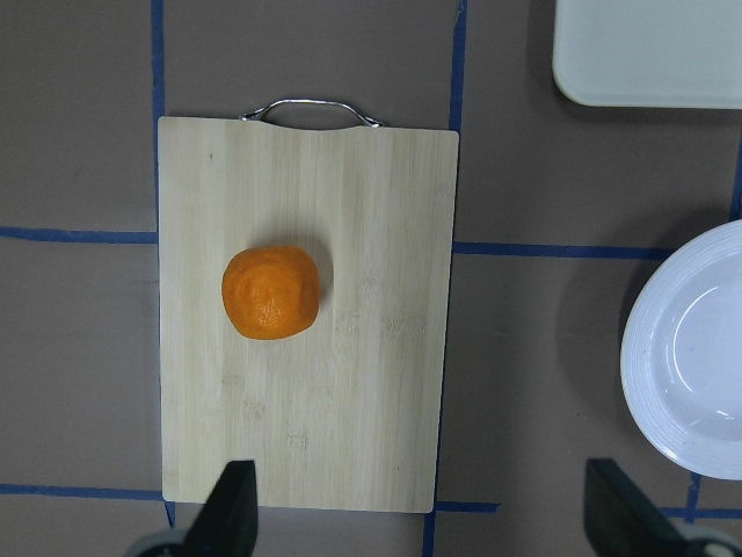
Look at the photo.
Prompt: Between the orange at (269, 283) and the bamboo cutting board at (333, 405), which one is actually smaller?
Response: orange

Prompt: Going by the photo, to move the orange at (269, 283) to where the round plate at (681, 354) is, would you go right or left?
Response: right

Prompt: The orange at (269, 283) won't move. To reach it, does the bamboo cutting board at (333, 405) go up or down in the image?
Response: up

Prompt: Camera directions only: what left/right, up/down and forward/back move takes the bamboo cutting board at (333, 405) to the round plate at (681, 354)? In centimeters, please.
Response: right: 30.1, up: 4.6 and back: 0.7

